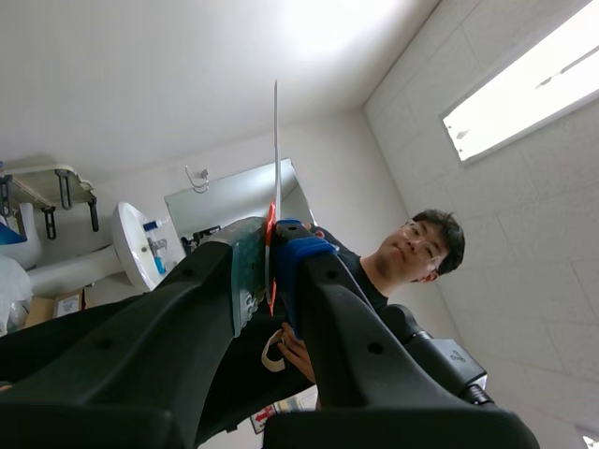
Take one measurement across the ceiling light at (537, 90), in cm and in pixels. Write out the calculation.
True span ≈ 28.6 cm
Opposite edges: (515, 61), (555, 113)
Span in pixels = √((555 − 515)² + (113 − 61)²) = 66 px
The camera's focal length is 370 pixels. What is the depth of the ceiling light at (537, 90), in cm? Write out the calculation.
Depth = focal length × true span / span in pixels = 370 × 28.6 / 66 = 160.3 cm
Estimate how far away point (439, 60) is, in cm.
194.3
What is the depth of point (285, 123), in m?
2.558
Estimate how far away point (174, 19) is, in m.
1.289
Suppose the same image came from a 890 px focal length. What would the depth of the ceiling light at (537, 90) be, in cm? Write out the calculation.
Depth = focal length × true span / span in pixels = 890 × 28.6 / 66 = 385.7 cm
